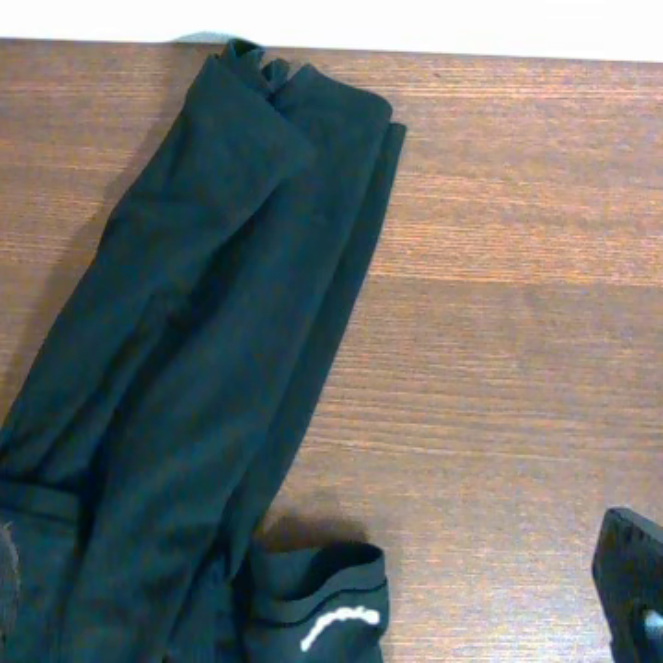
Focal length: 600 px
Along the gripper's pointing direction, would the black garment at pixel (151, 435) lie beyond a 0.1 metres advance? yes
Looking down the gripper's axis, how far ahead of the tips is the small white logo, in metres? About 0.150 metres.
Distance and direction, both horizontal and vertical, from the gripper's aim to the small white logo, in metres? 0.021 metres to the right and 0.204 metres down should do it.
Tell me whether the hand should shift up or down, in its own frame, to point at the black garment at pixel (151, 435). In the gripper frame, the vertical direction toward the black garment at pixel (151, 435) is down.
